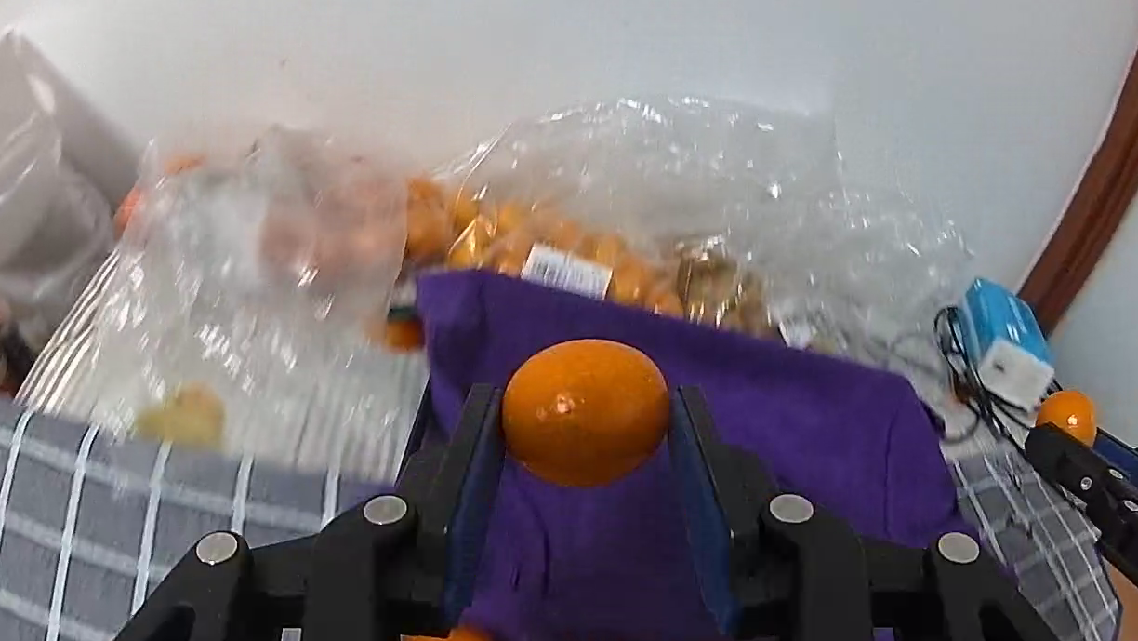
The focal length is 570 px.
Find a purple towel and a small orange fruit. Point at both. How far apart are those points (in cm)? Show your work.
Purple towel: at (587, 572), depth ≈ 23.5 cm
Small orange fruit: at (587, 405), depth ≈ 10.5 cm
Gap in the image plane ≈ 11.8 cm
Depth gap = 23.5 − 10.5 = 13.0 cm
Total distance = √(gap in the image plane² + depth gap²) = √(11.8² + 13.0²) = 17.6 cm
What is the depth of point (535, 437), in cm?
10.5
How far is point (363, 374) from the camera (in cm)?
29.5
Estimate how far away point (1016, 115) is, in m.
0.472
